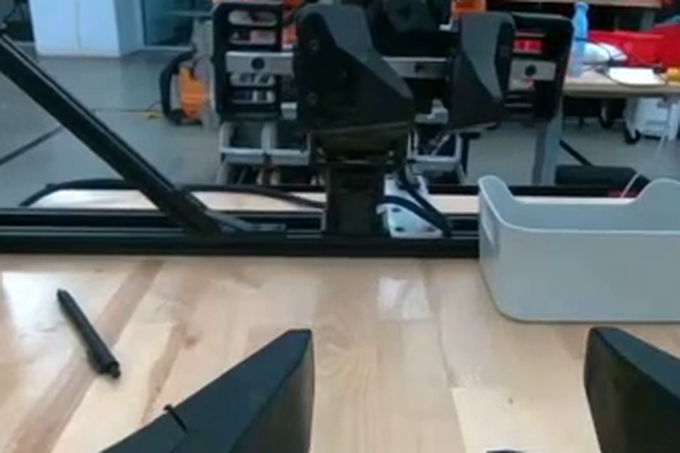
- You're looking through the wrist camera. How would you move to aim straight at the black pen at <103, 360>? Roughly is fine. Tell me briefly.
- I'd say 201mm left and 175mm down.
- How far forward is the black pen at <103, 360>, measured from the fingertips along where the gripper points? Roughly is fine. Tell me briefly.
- The black pen at <103, 360>: 290mm.
